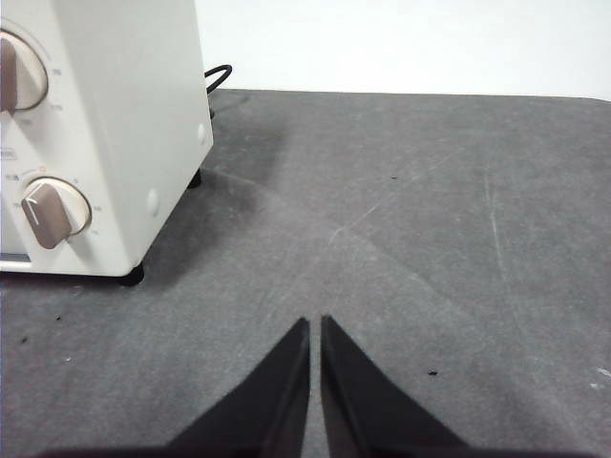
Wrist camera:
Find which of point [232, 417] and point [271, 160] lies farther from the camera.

point [271, 160]

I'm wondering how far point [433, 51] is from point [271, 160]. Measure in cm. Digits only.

33.8

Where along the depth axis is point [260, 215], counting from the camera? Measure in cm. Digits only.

38.5

